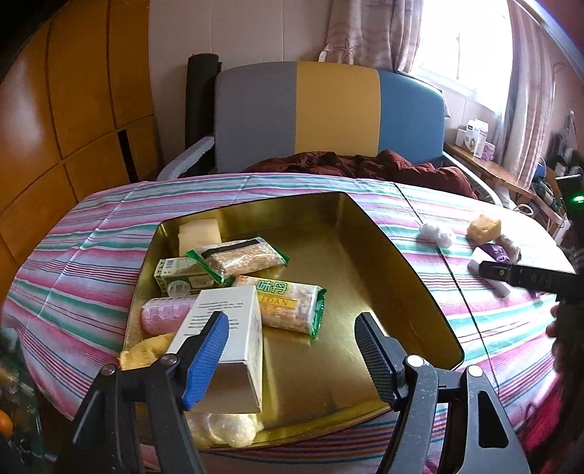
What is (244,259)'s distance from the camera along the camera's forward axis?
23.9cm

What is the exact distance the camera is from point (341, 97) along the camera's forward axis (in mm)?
780

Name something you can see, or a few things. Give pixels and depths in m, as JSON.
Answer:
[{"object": "white box", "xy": [234, 321], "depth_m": 0.139}, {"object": "pink roll", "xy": [164, 314], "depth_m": 0.185}, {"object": "pale block", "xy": [199, 233], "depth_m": 0.276}, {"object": "dark red cloth", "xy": [365, 168], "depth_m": 0.781}, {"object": "gold tin tray", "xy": [409, 277], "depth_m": 0.206}]

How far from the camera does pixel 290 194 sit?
42.1 cm

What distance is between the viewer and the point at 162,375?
0.203ft

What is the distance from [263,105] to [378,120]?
51.5 centimetres

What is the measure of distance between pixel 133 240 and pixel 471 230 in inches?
25.12

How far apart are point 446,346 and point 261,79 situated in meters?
1.092

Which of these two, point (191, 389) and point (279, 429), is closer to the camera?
point (191, 389)

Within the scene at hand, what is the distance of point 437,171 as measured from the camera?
55.1cm

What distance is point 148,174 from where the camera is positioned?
41.78 inches

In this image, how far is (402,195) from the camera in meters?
0.438

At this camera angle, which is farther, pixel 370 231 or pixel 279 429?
pixel 370 231

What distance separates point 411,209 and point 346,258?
22.5cm

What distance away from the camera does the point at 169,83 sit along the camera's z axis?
35.14 inches

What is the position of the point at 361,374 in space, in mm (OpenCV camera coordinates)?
(66, 110, 179)

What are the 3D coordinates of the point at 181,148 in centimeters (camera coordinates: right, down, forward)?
(-69.5, -68.4, 119.5)

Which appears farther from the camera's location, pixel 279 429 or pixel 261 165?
pixel 261 165
